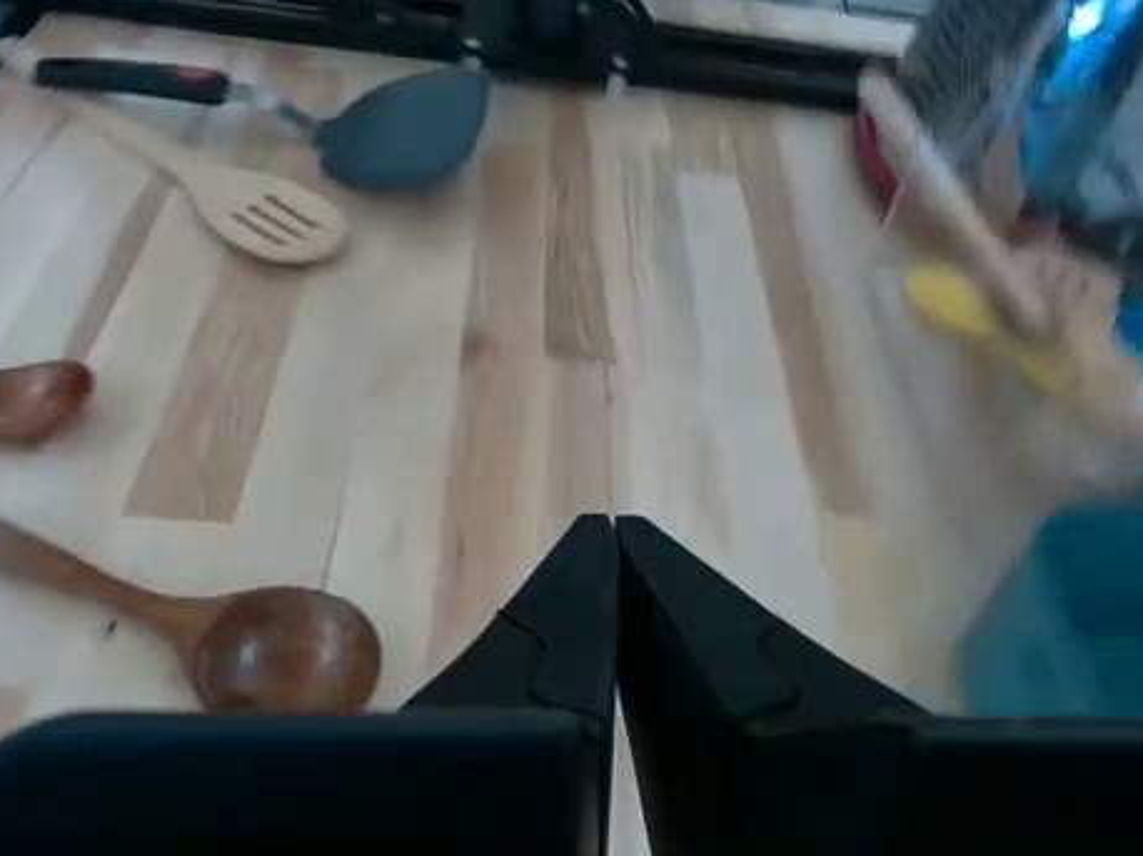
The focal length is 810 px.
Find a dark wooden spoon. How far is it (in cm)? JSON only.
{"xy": [278, 645], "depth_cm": 29.3}
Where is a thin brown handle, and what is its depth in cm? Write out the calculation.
Pixel: (927, 178)
Edges: (861, 82), (1037, 333)
Apparent size = √((1037 - 861)² + (333 - 82)²) = 307 px
Actual size ≈ 15.6 cm
Depth = focal length · actual size / apparent size = 810 · 15.6 / 307 = 41.2 cm
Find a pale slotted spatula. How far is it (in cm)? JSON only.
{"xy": [263, 210], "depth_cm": 46.4}
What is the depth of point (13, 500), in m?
0.336
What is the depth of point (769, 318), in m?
0.472
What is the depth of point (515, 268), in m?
0.470
